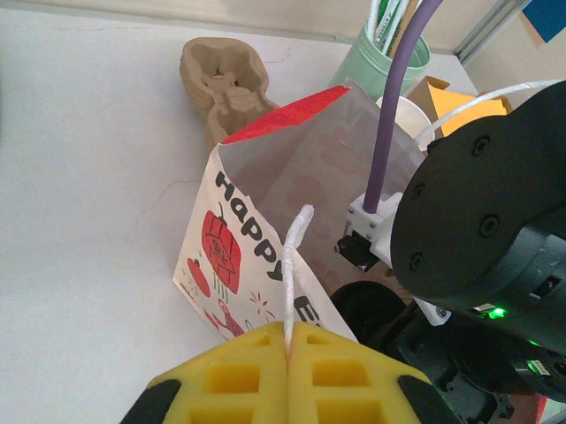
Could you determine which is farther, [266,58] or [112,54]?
[266,58]

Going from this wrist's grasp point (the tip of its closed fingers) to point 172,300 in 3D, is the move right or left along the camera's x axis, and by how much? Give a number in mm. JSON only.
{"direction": "left", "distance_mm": 122}

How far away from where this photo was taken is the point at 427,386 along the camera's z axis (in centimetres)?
6.0

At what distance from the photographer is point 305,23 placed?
0.676 metres

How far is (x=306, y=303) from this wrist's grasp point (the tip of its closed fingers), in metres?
0.056

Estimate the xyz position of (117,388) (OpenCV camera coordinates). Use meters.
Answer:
(-0.158, 0.168, 0.327)

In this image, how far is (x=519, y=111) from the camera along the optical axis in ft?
0.290

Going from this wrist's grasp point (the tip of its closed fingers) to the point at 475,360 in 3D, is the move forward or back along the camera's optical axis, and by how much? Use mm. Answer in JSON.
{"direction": "forward", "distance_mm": 73}

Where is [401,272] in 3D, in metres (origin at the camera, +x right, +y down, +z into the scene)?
(0.038, 0.020, 0.113)

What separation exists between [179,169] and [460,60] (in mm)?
780

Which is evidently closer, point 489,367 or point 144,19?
point 489,367

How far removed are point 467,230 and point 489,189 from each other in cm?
1.2

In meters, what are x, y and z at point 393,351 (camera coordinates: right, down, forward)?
(0.057, 0.073, 0.180)

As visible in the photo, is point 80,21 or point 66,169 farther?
point 80,21

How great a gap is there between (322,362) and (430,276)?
45 mm

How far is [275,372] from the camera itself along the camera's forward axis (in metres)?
0.066

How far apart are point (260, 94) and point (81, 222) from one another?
0.263 meters

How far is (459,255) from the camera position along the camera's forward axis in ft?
0.295

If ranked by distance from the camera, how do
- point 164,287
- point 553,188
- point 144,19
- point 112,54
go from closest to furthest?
point 553,188 → point 164,287 → point 112,54 → point 144,19

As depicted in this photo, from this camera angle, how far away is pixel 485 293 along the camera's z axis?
0.081 m

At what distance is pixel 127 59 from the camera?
19.82 inches

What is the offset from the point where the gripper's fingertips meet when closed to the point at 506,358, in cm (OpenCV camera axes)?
(9.7, 3.0, 5.9)

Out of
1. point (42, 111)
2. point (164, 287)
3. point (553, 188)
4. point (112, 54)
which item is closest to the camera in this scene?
point (553, 188)

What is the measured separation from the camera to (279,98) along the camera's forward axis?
22.35 inches

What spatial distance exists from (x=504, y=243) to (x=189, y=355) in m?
0.349

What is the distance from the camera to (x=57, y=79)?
1.478 ft

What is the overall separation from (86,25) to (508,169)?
60.5 centimetres
